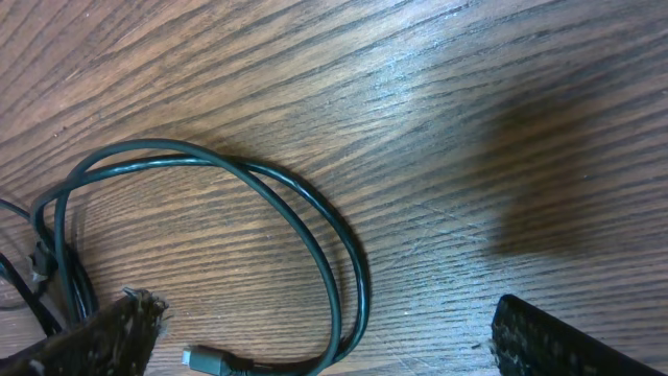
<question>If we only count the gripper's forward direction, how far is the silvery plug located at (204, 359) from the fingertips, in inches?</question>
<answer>Estimated 2.0 inches.</answer>
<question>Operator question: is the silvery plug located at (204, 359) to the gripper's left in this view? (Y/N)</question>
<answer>Y</answer>
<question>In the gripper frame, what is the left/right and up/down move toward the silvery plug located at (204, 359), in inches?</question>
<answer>Go 2.6 inches left and 3.4 inches down.</answer>
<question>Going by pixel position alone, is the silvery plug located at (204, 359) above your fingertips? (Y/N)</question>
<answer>N.</answer>
